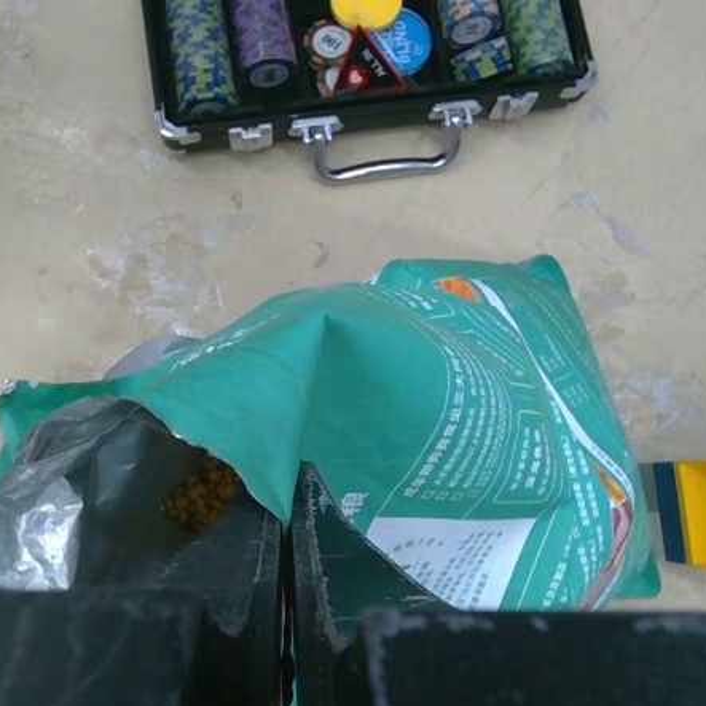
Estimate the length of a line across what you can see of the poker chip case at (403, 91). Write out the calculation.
Real span ≈ 29.5 cm
Edge pixels: (153, 91), (587, 91)
Span in pixels = 587 − 153 = 434 px
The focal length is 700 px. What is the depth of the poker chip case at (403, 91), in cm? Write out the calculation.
Depth = focal length × real span ÷ span in pixels = 700 × 29.5 ÷ 434 = 47.6 cm
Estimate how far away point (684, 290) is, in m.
0.49
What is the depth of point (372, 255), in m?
0.48
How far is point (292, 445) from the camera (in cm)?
11.9
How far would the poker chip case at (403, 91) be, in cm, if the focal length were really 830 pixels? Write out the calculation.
Depth = focal length × real span ÷ span in pixels = 830 × 29.5 ÷ 434 = 56.4 cm
